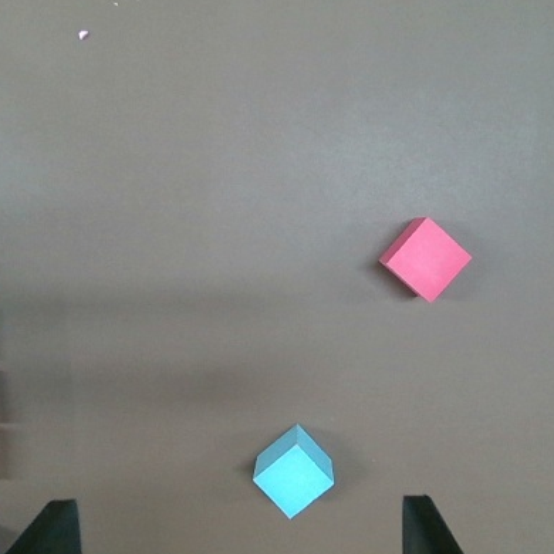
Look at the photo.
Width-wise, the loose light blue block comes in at 7.7 cm.
